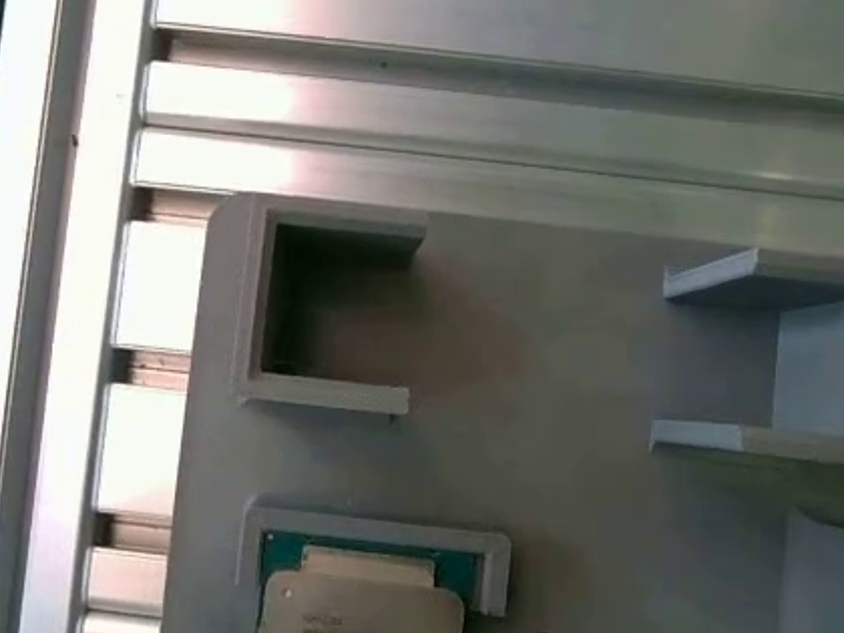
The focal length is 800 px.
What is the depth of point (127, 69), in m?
0.196
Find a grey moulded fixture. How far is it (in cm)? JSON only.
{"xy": [828, 338], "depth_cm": 16.5}
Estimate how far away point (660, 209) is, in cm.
19.1
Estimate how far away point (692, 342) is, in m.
0.183
